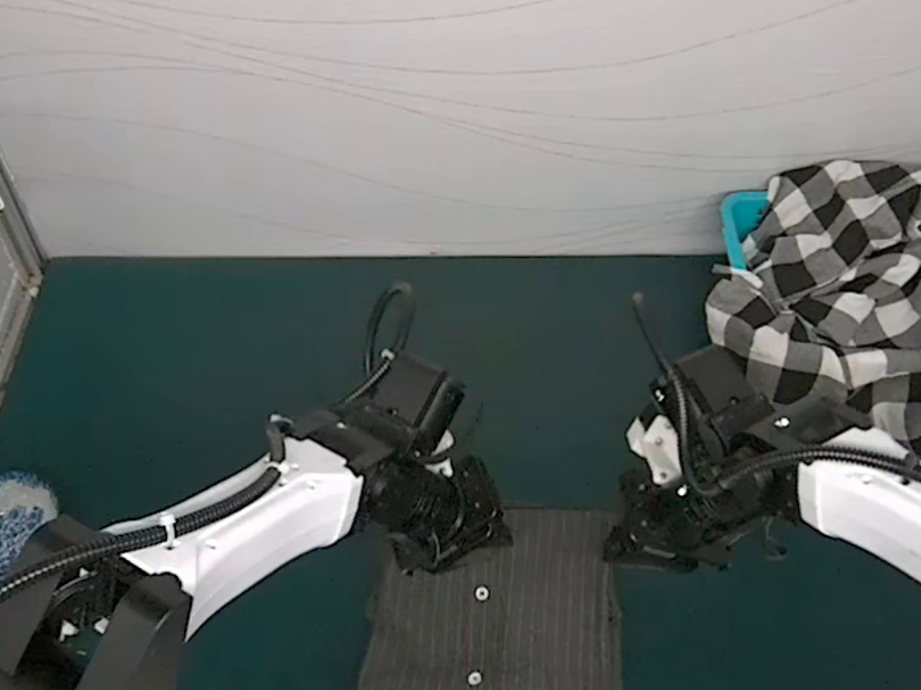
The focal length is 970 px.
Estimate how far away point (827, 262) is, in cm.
108.2
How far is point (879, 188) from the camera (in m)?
1.101
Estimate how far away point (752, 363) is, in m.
1.033
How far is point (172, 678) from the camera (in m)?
0.485
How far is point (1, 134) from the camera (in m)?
1.128
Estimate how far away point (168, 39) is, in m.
1.038
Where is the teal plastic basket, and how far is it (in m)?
(741, 211), 1.169 m
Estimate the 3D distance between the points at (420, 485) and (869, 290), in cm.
58.9
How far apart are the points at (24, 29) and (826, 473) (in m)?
0.904
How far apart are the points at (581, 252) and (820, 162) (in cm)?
31.0
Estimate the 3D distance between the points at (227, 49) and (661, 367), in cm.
61.7
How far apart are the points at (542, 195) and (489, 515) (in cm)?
54.3
